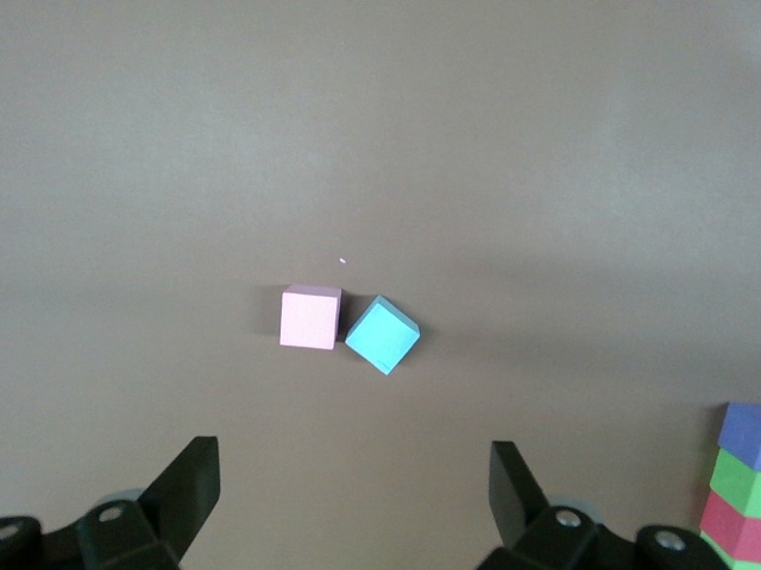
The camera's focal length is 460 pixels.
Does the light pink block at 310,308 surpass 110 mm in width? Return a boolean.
false
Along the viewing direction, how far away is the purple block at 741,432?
577 mm
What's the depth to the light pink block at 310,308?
517 mm
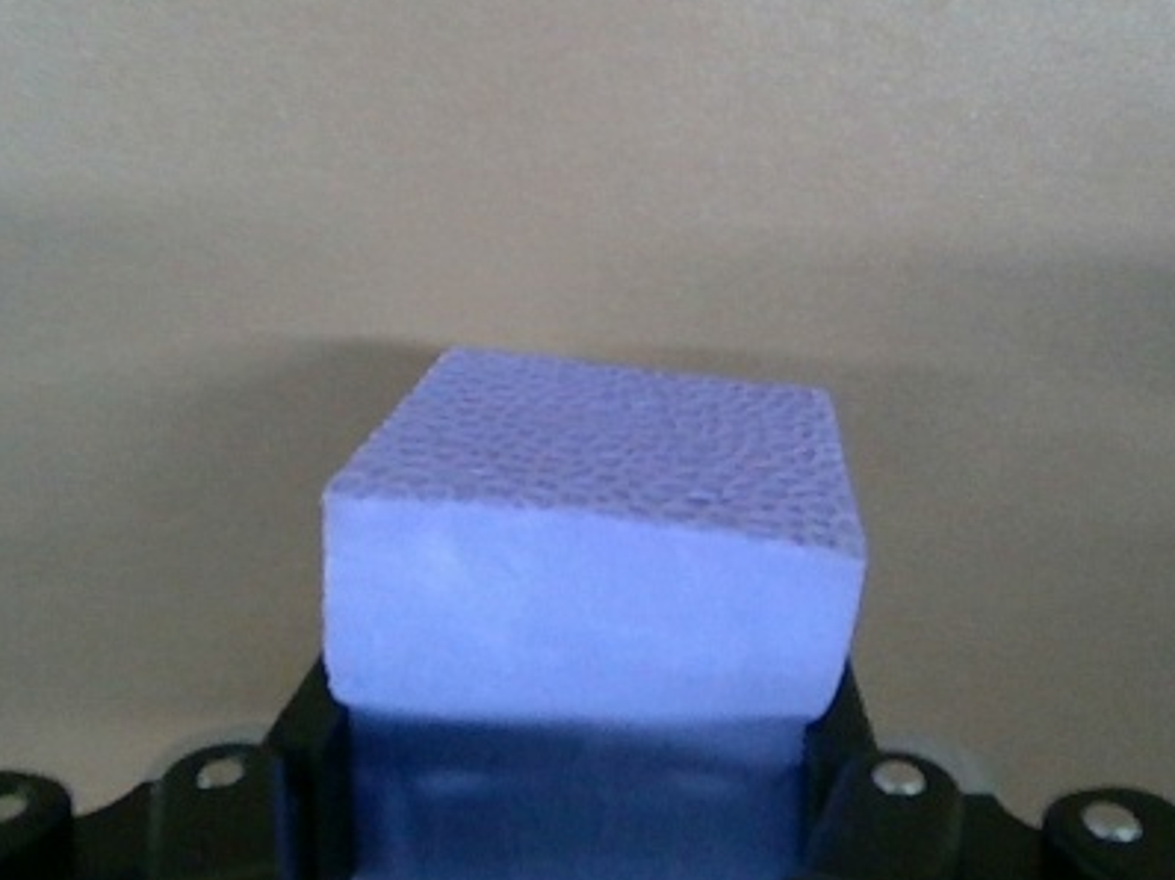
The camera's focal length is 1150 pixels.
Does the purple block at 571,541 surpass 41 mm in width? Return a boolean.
true
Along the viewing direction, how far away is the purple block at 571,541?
120 mm
